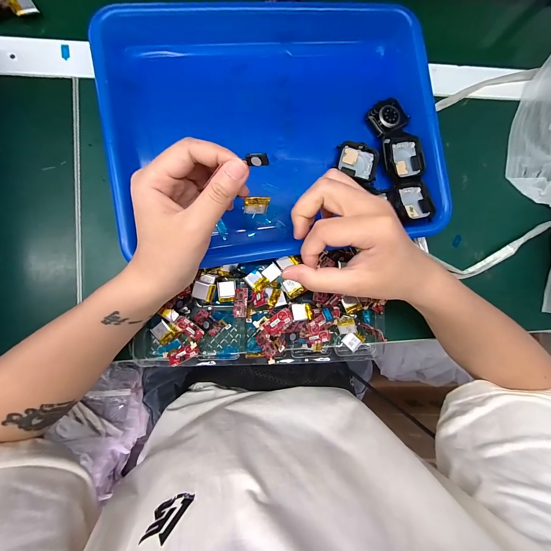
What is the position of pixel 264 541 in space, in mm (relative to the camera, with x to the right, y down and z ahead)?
(-7, 180, 181)

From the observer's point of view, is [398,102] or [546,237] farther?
[546,237]

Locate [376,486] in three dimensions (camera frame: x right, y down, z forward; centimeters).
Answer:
(8.6, 17.8, 22.6)

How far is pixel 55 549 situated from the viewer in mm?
181

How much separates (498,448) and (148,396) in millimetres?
495

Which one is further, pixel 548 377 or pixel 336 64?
pixel 336 64

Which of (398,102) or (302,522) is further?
(398,102)

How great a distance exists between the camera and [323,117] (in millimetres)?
295

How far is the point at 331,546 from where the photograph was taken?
178 millimetres

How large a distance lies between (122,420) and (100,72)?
0.846 meters

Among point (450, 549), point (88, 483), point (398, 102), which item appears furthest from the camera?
point (398, 102)

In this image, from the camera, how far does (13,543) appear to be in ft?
0.555

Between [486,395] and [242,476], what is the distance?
24.5cm

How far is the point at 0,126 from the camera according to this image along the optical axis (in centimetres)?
27.3

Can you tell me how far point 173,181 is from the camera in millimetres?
181

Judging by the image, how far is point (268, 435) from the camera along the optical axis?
0.912 feet

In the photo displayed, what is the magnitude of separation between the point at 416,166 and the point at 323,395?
11.20 inches

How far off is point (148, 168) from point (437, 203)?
0.276 m

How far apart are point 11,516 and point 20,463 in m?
0.031

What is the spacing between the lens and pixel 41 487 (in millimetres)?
208

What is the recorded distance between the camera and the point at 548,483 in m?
0.191

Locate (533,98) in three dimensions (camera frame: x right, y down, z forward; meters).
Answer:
(0.320, -0.220, 0.331)

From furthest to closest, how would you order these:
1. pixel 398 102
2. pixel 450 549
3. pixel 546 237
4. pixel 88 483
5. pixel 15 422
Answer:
pixel 546 237 → pixel 398 102 → pixel 88 483 → pixel 15 422 → pixel 450 549
